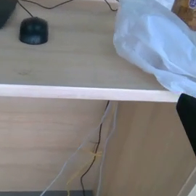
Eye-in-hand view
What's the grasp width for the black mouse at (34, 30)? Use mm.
Looks like 49 millimetres.

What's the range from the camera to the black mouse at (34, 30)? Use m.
Maybe 0.411 metres.

